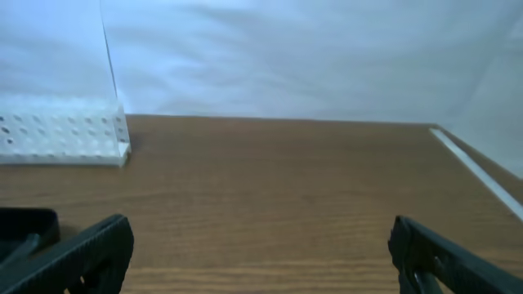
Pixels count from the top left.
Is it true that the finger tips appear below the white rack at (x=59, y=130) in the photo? Yes
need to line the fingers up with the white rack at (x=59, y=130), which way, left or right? Left
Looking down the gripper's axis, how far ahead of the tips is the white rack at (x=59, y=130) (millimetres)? 277 millimetres
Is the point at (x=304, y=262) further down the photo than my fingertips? Yes
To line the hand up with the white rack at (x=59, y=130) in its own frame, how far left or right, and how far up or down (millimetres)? 300 millimetres to the left, 86 millimetres down
